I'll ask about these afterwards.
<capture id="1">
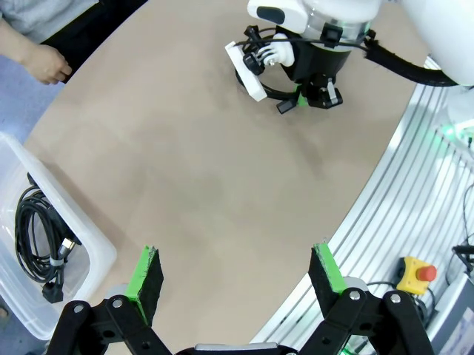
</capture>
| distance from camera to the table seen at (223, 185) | 43 cm |
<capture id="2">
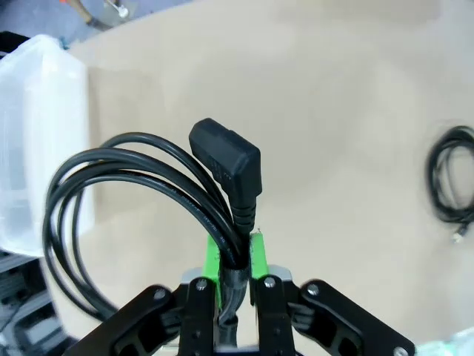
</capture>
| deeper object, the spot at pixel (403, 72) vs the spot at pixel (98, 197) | the spot at pixel (98, 197) |
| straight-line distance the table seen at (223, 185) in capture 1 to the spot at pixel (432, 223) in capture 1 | 56 cm |
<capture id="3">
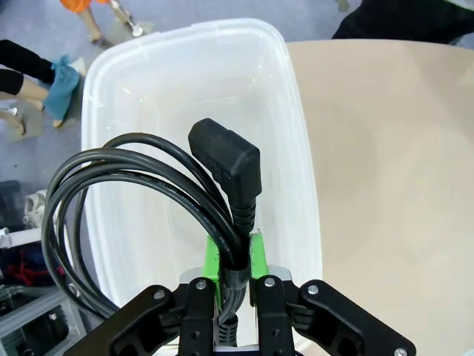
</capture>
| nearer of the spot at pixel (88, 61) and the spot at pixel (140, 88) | the spot at pixel (140, 88) |
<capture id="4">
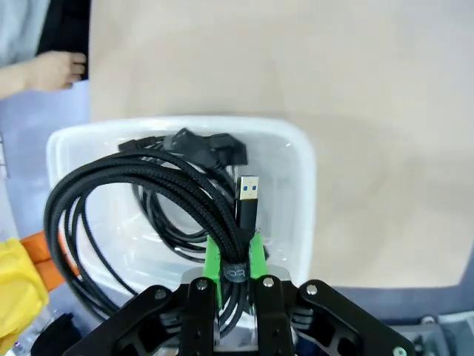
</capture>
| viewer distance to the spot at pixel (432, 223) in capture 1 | 57 cm |
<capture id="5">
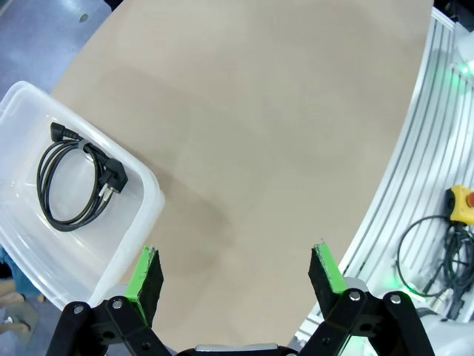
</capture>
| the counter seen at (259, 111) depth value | 39 cm |
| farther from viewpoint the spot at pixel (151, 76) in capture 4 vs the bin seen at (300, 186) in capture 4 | the spot at pixel (151, 76) in capture 4 |
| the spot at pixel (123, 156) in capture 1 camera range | 44 cm |
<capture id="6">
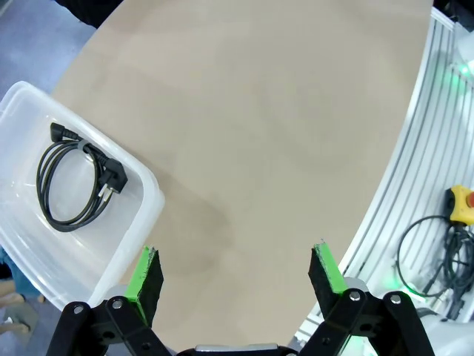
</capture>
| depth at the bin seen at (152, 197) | 27 cm |
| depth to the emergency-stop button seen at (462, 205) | 44 cm |
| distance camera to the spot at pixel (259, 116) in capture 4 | 32 cm |
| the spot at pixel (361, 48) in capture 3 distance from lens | 34 cm |
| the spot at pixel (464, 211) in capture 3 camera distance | 32 cm |
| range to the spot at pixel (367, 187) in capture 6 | 37 cm |
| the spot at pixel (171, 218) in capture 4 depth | 37 cm |
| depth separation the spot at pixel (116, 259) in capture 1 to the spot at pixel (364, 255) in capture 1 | 14 cm |
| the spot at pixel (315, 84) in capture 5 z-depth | 40 cm |
